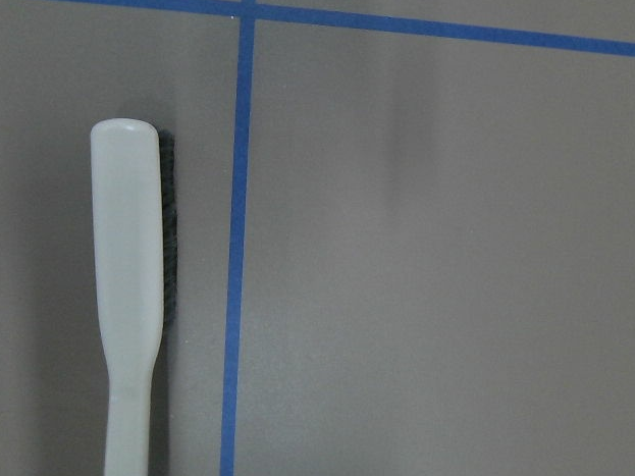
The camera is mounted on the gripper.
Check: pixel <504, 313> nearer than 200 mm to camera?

no

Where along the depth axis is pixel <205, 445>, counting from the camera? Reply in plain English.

The z-distance from the camera to pixel <205, 445> is 343 mm.

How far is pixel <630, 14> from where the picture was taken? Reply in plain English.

From the viewpoint of this photo, pixel <630, 14> is 339 mm away.

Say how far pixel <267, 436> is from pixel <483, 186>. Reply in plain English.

The direct distance between pixel <267, 436> and pixel <483, 186> works out to 242 mm.

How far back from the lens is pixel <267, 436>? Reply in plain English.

The photo places pixel <267, 436> at a depth of 347 mm.

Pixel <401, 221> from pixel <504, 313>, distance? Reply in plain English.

The vector from pixel <401, 221> to pixel <504, 313> has a length of 106 mm.

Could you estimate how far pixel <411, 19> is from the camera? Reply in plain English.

From the viewpoint of this photo, pixel <411, 19> is 327 mm away.

